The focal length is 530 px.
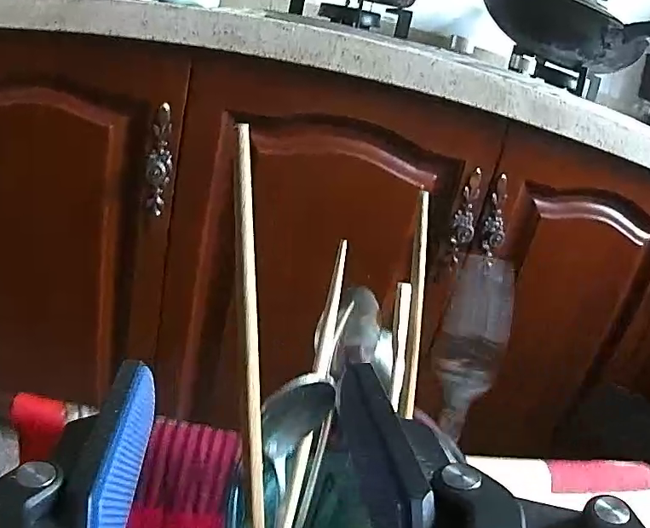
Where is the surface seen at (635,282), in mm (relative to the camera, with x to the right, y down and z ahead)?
(521, 32, 764)

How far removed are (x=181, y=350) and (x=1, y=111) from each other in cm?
43.6

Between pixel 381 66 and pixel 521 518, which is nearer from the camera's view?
pixel 521 518

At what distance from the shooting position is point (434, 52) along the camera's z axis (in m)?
0.625

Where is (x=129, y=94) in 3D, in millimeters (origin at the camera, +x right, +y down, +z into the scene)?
(-235, -209, 587)

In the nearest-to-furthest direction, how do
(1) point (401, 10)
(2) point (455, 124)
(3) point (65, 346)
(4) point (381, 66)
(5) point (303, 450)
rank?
(5) point (303, 450) < (4) point (381, 66) < (2) point (455, 124) < (3) point (65, 346) < (1) point (401, 10)

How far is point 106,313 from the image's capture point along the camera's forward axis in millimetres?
727

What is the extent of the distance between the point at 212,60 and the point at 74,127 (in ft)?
0.655

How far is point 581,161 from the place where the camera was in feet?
2.176

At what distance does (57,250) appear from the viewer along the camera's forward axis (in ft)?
2.219

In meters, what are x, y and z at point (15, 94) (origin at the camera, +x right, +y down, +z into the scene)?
(-0.395, -0.222, 0.571)

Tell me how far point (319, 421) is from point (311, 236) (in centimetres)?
48.9

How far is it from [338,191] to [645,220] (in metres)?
0.494

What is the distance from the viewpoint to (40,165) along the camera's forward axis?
61.7cm

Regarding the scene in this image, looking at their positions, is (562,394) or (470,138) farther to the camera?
(562,394)

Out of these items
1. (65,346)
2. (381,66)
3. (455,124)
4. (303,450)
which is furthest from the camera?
(65,346)

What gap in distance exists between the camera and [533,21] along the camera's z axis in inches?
31.15

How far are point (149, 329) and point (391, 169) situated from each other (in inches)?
16.35

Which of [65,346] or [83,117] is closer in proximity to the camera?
[83,117]

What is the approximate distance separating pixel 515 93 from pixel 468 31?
618 millimetres

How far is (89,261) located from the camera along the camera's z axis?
0.687m

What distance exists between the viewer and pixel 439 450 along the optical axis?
90 mm

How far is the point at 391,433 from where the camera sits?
3.73 inches
